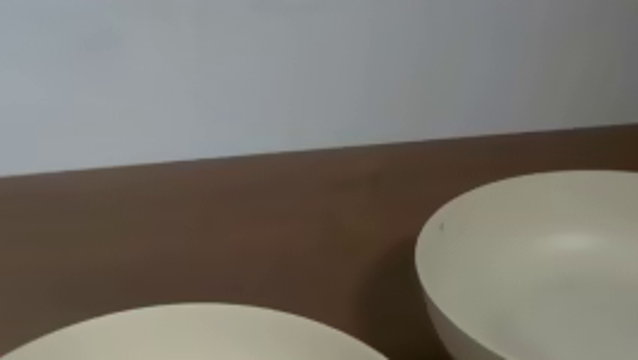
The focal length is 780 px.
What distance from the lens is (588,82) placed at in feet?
2.146

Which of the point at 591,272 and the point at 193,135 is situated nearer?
the point at 591,272

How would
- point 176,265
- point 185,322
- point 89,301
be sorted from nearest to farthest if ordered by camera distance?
point 185,322 < point 89,301 < point 176,265

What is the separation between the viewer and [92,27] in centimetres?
57.3

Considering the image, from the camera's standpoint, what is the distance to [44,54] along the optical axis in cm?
57.4

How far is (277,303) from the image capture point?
43.4 cm

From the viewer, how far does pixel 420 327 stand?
16.31 inches

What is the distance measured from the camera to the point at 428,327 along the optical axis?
414 millimetres

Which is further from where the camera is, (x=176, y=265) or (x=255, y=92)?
(x=255, y=92)

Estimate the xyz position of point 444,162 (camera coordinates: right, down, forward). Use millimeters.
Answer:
(92, -12, 606)

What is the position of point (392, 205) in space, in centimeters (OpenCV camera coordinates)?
(4.8, 1.8, 54.4)

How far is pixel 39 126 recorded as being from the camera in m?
0.594

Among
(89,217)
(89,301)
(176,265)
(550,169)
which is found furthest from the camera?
(550,169)

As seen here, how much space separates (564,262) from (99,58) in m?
0.357

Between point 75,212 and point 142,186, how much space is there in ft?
0.196

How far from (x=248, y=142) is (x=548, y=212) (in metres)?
0.256

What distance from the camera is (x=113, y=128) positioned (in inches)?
23.80

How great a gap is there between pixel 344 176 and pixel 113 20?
0.206m

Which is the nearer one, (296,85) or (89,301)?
(89,301)

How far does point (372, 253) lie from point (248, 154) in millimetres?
185

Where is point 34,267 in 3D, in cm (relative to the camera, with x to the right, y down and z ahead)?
(-18.1, 5.5, 47.3)

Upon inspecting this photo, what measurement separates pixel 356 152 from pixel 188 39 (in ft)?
0.518

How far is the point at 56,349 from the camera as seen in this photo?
0.319 metres
